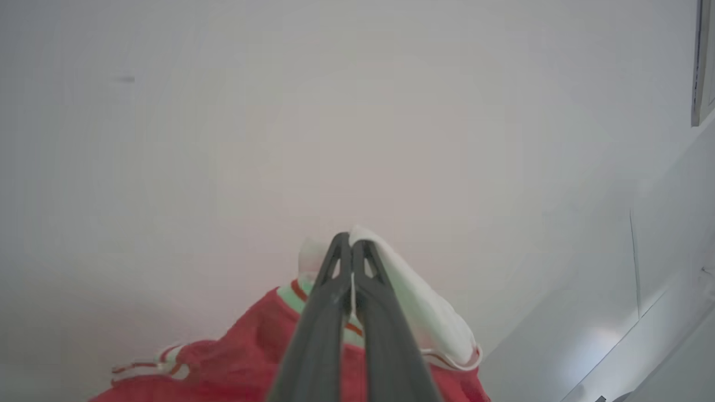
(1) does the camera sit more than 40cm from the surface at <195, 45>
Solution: no
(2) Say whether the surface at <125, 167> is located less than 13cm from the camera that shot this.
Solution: no
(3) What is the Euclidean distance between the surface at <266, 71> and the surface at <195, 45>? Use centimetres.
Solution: 6.1cm
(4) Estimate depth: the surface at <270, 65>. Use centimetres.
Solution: 26.8cm
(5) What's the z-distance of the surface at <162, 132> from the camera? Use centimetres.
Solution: 25.7cm
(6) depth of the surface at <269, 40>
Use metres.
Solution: 0.264m
